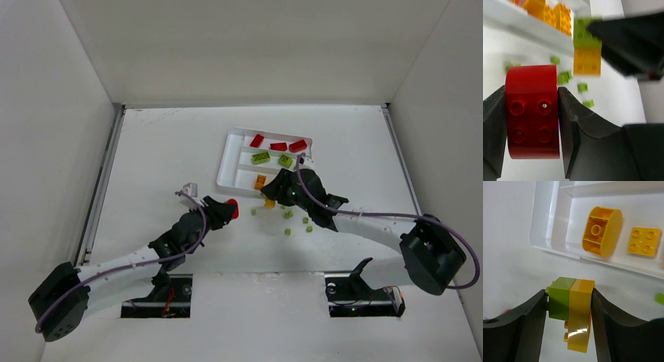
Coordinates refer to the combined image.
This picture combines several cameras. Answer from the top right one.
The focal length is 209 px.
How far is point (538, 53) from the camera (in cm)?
33.0
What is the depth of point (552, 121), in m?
0.127
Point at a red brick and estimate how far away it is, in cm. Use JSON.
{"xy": [532, 121], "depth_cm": 12.7}
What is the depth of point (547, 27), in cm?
30.0
